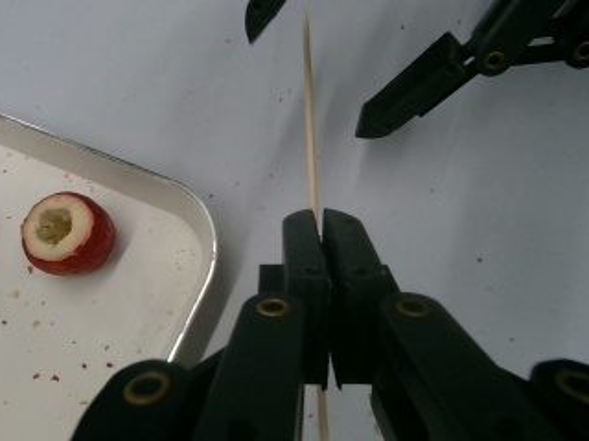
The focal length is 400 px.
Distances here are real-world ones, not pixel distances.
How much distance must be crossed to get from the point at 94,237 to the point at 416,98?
11.9 cm

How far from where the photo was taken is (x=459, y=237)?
15.8 centimetres

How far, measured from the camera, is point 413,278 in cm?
15.3

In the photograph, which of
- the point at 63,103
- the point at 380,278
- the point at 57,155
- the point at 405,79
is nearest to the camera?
the point at 380,278

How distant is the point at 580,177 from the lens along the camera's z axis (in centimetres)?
16.6

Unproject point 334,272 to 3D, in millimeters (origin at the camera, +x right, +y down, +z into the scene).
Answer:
(8, 11, 83)

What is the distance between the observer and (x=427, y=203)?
0.16m

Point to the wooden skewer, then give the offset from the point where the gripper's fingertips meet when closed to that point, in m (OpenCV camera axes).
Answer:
[310, 118], offset (0.002, -0.052, 0.062)

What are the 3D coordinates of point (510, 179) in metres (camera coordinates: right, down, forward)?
(0.088, -0.017, 0.166)

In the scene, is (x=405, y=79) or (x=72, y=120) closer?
(x=405, y=79)

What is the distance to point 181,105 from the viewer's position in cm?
18.1

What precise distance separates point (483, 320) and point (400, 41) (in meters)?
0.13

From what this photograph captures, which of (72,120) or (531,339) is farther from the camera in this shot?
(72,120)

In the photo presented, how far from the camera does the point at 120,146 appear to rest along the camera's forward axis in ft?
0.57

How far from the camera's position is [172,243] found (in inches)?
6.12

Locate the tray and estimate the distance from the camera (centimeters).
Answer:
(194, 215), 15.1 centimeters

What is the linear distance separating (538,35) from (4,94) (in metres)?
0.22

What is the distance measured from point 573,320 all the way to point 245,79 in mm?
164

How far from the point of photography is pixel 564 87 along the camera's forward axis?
0.593ft
